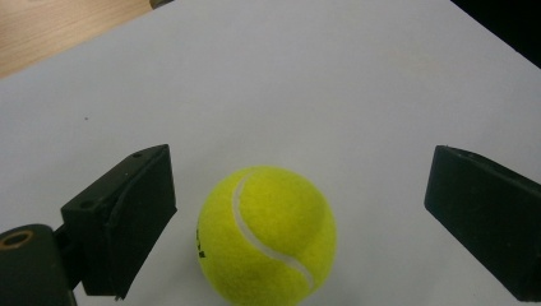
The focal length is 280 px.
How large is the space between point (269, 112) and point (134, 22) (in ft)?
0.40

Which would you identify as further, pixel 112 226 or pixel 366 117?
pixel 366 117

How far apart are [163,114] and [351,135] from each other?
136mm

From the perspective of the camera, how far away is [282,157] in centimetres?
19.1

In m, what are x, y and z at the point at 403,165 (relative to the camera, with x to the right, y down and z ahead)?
(0.103, 0.009, 0.213)

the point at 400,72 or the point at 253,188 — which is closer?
the point at 253,188

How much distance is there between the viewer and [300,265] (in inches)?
4.29

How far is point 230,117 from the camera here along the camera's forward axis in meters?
0.19

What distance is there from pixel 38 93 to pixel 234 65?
126mm

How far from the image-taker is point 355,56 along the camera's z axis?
0.24 meters

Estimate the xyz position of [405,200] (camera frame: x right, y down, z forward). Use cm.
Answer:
(9.8, 3.5, 20.1)

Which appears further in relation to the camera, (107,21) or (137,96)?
(107,21)

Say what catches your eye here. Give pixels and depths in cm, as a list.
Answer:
- ball [267,233]: 10.6 cm

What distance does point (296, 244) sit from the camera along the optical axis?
10.8 centimetres

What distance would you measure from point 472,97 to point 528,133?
2.42 inches

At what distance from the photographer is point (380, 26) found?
268 millimetres

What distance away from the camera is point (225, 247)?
0.11 metres

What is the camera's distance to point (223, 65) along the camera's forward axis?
20.9 cm
